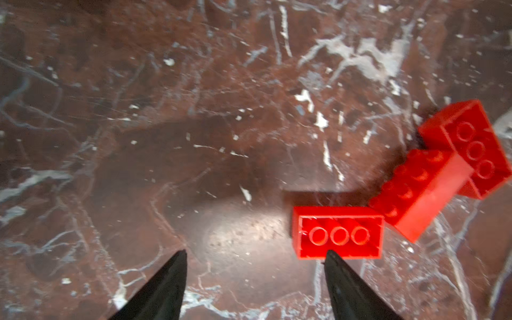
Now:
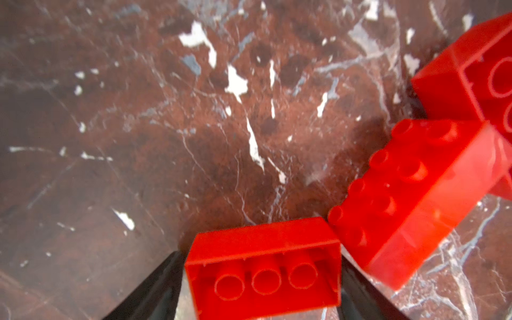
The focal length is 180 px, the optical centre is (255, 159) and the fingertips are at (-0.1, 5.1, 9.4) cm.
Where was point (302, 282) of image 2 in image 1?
[359, 239]
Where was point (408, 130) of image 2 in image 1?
[416, 155]
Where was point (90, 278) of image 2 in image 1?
[216, 231]
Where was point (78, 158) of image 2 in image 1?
[229, 154]
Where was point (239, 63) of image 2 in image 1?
[324, 111]
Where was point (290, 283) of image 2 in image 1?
[352, 239]
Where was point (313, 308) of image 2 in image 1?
[363, 257]
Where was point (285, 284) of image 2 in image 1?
[349, 239]
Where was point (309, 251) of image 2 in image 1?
[364, 221]
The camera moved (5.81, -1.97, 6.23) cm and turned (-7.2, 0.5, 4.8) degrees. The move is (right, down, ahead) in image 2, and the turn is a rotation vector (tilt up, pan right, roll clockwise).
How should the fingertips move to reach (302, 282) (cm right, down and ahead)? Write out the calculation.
Same point in image 1: (359, 239)
Lens distortion: small
With the camera's turn undone = (359, 239) rotated by (7.2, -0.5, -4.8) degrees = (358, 205)
Parallax in y = 205 - 282 = -77 px
Pixels from centre = 205 - 159 = 46 px
Depth = (focal length * move down - pixels from centre * move ahead) / parallax = (180 * (-1.97) - 46 * 6.23) / (-77) = (-354.6 - 286.58) / (-77) = -641.18 / (-77) = 8.3 cm
Right of the camera ~ 2.2 cm
Down from the camera ~ 5.3 cm
From the fingertips = (right, down, depth) - fingertips = (2.2, 5.3, 8.3) - (-0.1, 5.1, 9.4) = (2.3, 0.2, -1.1) cm
Would the fingertips close on that exact spot? maybe
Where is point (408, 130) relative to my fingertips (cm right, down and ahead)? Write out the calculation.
Same point in image 1: (416, 155)
Lens distortion: small, but non-square pixels can throw off triangulation
Depth ~ 7.8 cm
Right of the camera = (x - centre x) * depth / focal length = (408 - 255) * 7.8 / 180 = 6.6 cm
Down from the camera = (y - centre y) * depth / focal length = (130 - 159) * 7.8 / 180 = -1.3 cm
From the fingertips = (right, down, depth) - fingertips = (6.6, -1.3, 7.8) - (-0.1, 5.1, 9.4) = (6.7, -6.4, -1.6) cm
Would the fingertips close on that exact spot? no
